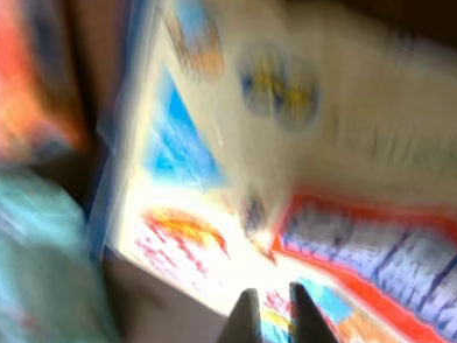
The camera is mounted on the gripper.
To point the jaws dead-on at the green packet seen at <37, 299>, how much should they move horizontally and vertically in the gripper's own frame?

left by 0.094 m and down by 0.040 m

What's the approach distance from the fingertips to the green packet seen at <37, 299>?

0.050 m

